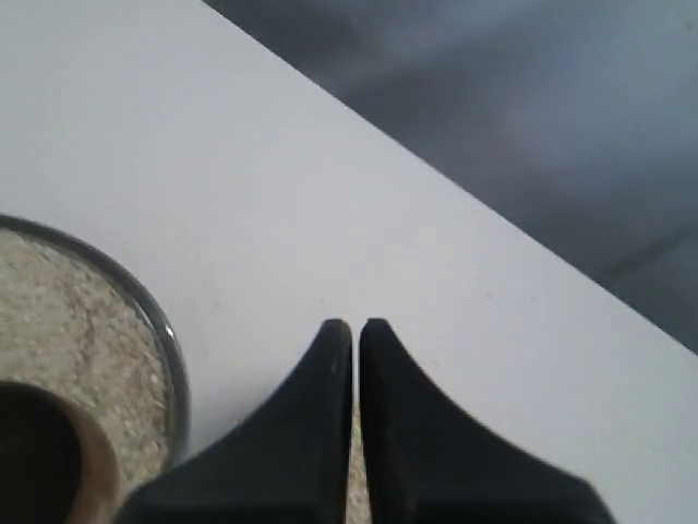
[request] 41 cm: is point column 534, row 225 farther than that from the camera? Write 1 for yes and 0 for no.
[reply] 1
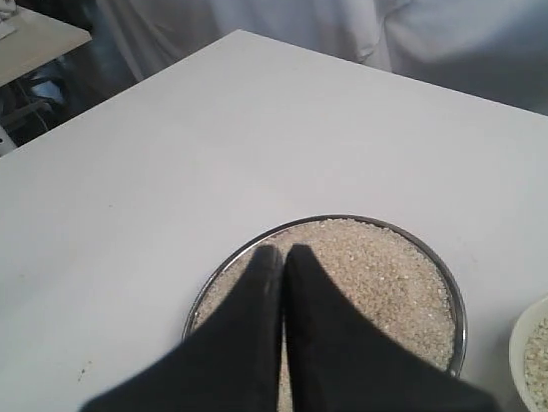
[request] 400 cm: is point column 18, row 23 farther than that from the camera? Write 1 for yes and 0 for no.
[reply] 0
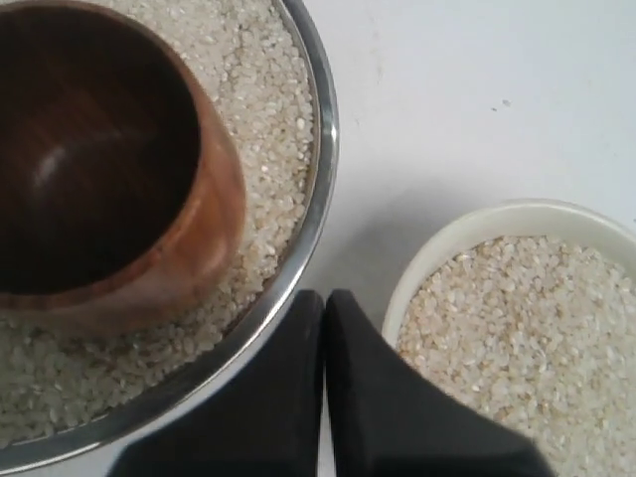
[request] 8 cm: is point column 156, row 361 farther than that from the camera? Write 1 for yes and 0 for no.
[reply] 1
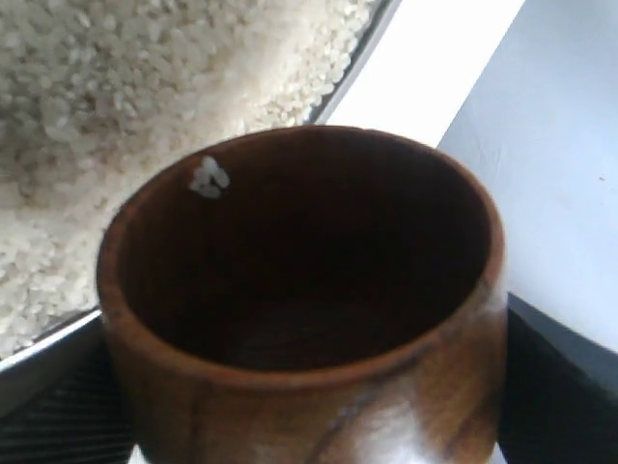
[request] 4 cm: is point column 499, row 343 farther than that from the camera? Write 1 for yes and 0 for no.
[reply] 1
